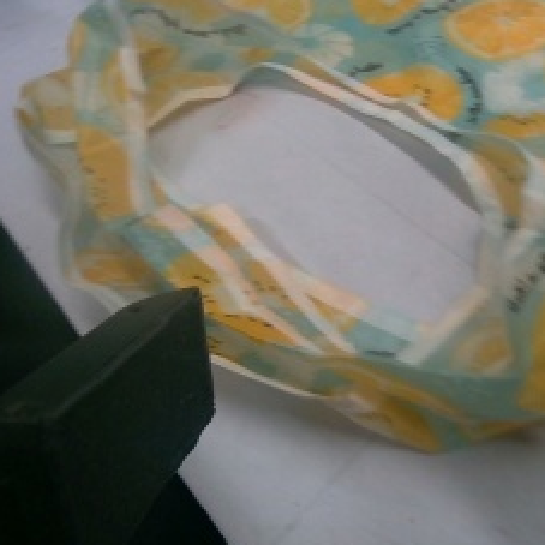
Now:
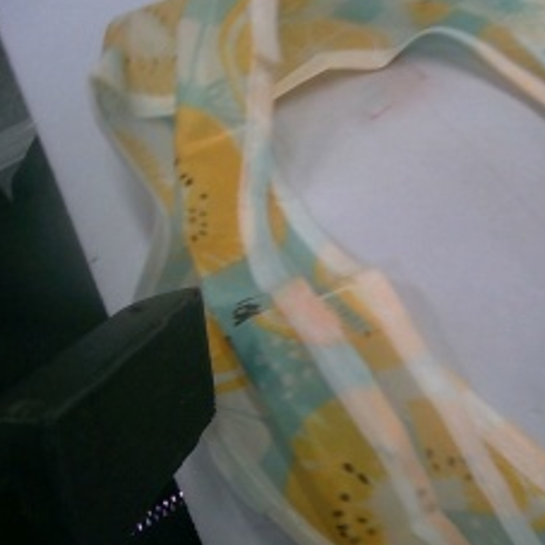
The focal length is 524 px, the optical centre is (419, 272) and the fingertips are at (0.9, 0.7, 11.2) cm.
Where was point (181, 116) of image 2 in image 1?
[80, 133]
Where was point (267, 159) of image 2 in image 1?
[146, 157]
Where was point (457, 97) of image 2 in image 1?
[279, 106]
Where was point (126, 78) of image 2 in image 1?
[40, 118]
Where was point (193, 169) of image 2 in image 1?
[92, 163]
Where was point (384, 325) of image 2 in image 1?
[228, 228]
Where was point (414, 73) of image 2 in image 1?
[249, 96]
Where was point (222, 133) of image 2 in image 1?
[110, 140]
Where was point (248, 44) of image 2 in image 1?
[122, 83]
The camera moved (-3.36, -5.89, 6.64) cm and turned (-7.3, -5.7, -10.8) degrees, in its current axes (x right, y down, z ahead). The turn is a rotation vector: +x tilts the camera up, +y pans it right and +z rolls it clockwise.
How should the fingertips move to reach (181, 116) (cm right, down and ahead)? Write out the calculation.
In image 1: (80, 133)
Lens distortion: small
Corrected for the turn = (80, 133) rotated by (7.3, 5.7, 10.8) degrees = (172, 12)
Shift in y = 12 - 116 = -104 px
Pixels from centre = 12 - 272 = -260 px
Depth = (focal length * move down - pixels from centre * move ahead) / shift = (524 * (-5.89) - (-260) * 6.64) / (-104) = (-3086.36 - (-1726.4)) / (-104) = -1359.96 / (-104) = 13.1 cm
Right of the camera = (x - centre x) * depth / focal length = (181 - 419) * 13.1 / 524 = -5.9 cm
Down from the camera = (y - centre y) * depth / focal length = (116 - 272) * 13.1 / 524 = -3.9 cm
From the fingertips = (right, down, depth) - fingertips = (-5.9, -3.9, 13.1) - (0.9, 0.7, 11.2) = (-6.8, -4.6, 1.9) cm
Between the fingers? no
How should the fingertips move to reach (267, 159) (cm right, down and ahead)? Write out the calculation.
In image 1: (146, 157)
Lens distortion: small
Corrected for the turn = (146, 157) rotated by (7.3, 5.7, 10.8) degrees = (231, 47)
Shift in y = 47 - 159 = -112 px
Pixels from centre = 47 - 272 = -225 px
Depth = (focal length * move down - pixels from centre * move ahead) / shift = (524 * (-5.89) - (-225) * 6.64) / (-112) = (-3086.36 - (-1494)) / (-112) = -1592.36 / (-112) = 14.2 cm
Right of the camera = (x - centre x) * depth / focal length = (267 - 419) * 14.2 / 524 = -4.1 cm
Down from the camera = (y - centre y) * depth / focal length = (159 - 272) * 14.2 / 524 = -3.1 cm
From the fingertips = (right, down, depth) - fingertips = (-4.1, -3.1, 14.2) - (0.9, 0.7, 11.2) = (-5.0, -3.8, 3.0) cm
Between the fingers? no
